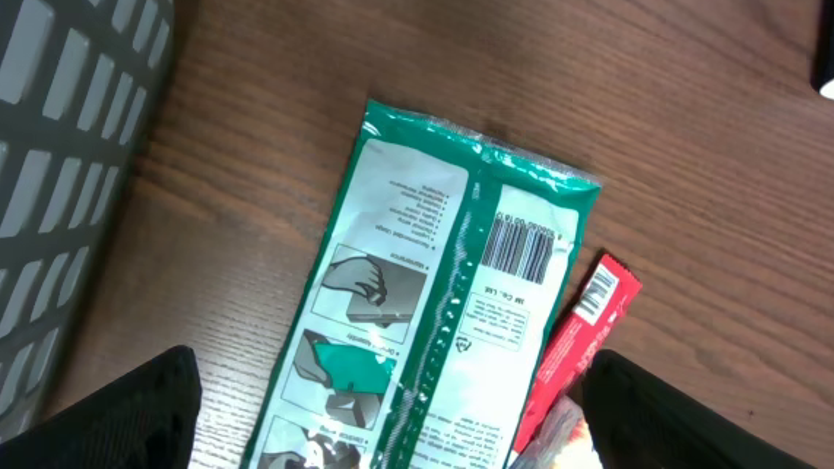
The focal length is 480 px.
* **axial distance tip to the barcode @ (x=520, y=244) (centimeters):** 15.4
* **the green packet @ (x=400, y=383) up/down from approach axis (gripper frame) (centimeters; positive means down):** 12.0
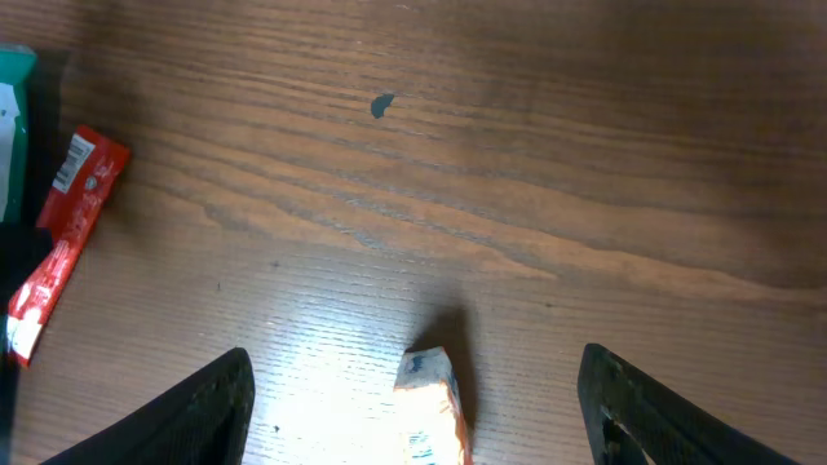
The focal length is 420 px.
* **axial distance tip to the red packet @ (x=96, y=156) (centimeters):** 17.0
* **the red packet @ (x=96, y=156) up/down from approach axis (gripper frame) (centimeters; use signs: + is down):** -0.8
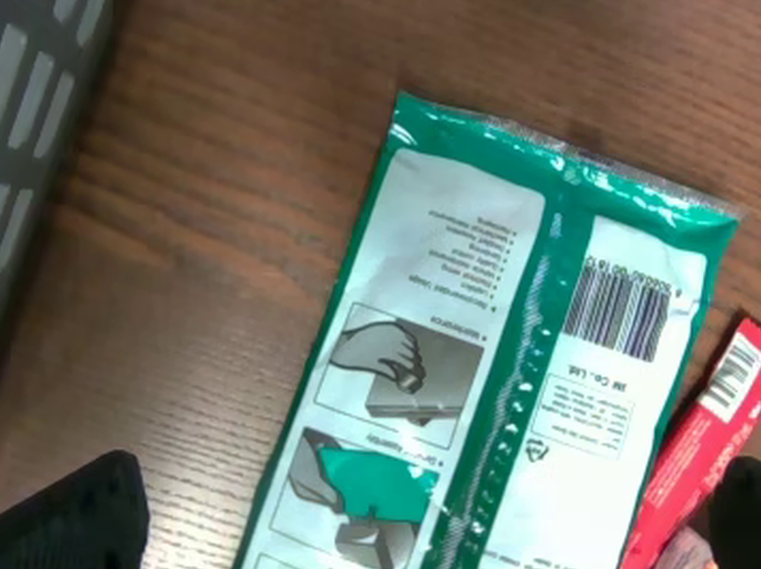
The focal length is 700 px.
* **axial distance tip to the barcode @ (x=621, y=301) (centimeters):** 15.3
